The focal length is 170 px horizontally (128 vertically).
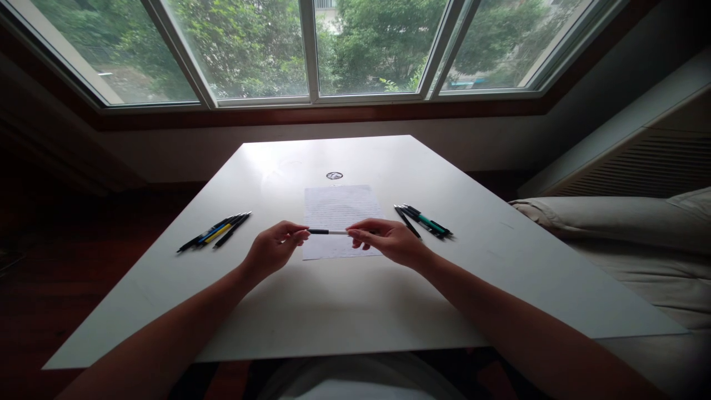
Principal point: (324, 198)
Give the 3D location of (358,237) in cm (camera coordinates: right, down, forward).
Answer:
(5.5, 8.4, 28.3)

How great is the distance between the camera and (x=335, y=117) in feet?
4.482

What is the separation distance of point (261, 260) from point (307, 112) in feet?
4.669

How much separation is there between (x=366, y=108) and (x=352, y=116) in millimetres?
135

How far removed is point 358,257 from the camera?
365 millimetres

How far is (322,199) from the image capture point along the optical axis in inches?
20.30

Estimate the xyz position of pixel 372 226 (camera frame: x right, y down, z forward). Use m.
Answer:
(0.080, 0.061, 0.289)

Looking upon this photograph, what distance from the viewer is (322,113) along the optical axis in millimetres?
1301

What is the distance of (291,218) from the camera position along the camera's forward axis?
1.522 feet

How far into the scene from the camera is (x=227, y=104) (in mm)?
1189

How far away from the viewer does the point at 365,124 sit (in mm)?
1490

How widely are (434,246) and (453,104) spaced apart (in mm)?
1475

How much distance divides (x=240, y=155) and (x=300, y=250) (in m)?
0.704

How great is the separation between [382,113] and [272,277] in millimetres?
1587

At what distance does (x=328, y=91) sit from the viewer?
6.450m

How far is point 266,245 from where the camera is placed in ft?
0.916

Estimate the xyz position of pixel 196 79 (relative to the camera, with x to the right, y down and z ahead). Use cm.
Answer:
(-75.5, -92.9, 101.4)
